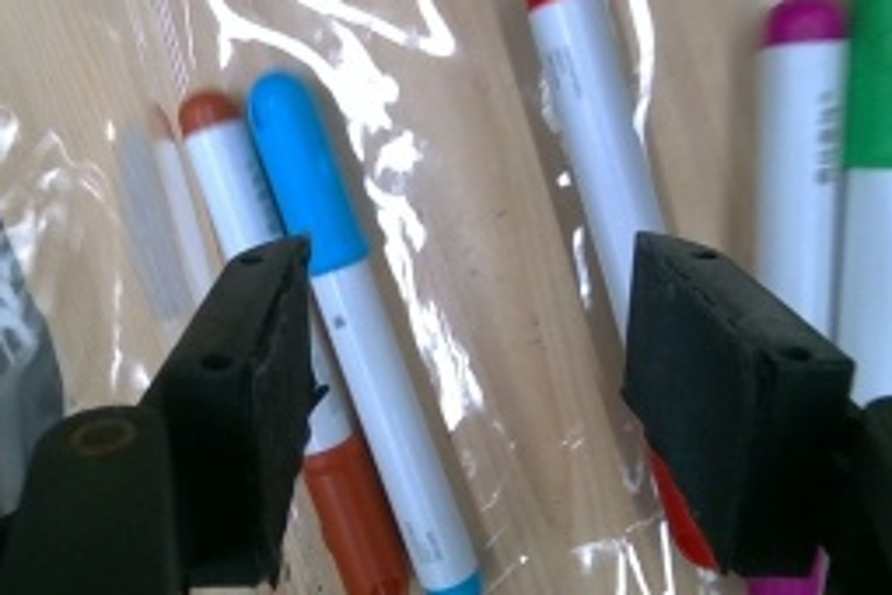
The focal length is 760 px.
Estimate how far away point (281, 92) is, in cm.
17.2
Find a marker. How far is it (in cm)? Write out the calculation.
Location: (288, 131)
Endpoints: (340, 352), (393, 333)
Span in pixels = √((393 − 340)² + (352 − 333)²) = 56 px
True span ≈ 1.3 cm
Depth = focal length × true span ÷ span in pixels = 760 × 1.3 ÷ 56 = 17.6 cm
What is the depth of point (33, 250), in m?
0.205
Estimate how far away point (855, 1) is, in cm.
14.7
